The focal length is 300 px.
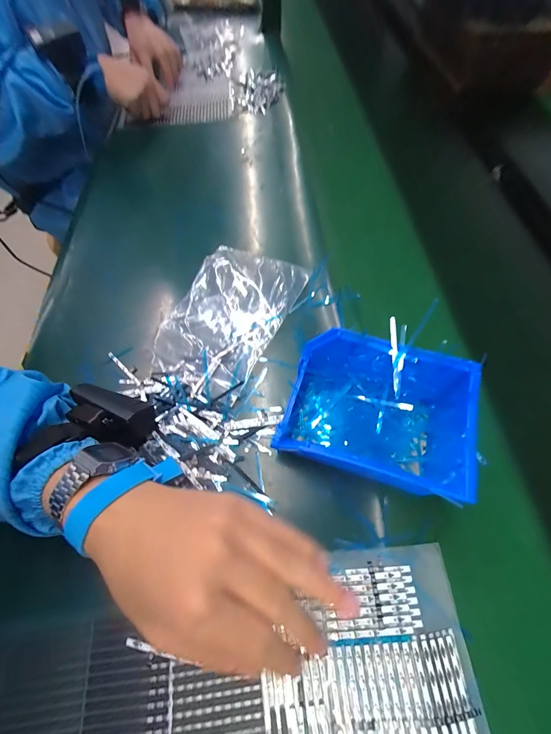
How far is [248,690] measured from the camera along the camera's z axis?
202 mm

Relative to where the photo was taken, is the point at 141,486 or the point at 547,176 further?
the point at 547,176

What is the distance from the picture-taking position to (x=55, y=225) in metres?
0.689

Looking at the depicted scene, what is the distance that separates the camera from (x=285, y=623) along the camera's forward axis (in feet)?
0.545

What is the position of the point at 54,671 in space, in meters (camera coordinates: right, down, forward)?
(-0.160, 0.220, 0.216)

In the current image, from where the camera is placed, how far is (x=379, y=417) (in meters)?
0.266

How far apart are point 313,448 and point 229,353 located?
0.519ft

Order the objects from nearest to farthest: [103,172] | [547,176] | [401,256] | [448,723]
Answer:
[448,723] < [401,256] < [103,172] < [547,176]

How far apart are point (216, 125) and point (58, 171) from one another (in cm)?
33.5

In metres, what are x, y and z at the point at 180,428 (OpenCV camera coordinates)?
(-0.091, 0.059, 0.286)

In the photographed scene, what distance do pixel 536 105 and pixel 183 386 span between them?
97.6 centimetres

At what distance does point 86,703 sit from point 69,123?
29.71 inches

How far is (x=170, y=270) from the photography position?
105.2 centimetres

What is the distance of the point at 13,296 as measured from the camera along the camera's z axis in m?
1.437

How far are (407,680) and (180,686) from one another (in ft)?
0.505

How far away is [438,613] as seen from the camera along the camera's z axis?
22.0 cm

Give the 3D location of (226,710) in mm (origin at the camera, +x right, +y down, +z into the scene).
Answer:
(-32, 228, 198)

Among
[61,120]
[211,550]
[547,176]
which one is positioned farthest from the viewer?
[547,176]

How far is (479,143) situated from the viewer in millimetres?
703

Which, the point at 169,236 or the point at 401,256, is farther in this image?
the point at 169,236

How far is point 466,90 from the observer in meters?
0.637

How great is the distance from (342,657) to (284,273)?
35.9cm

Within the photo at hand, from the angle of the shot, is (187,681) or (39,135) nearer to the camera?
(187,681)
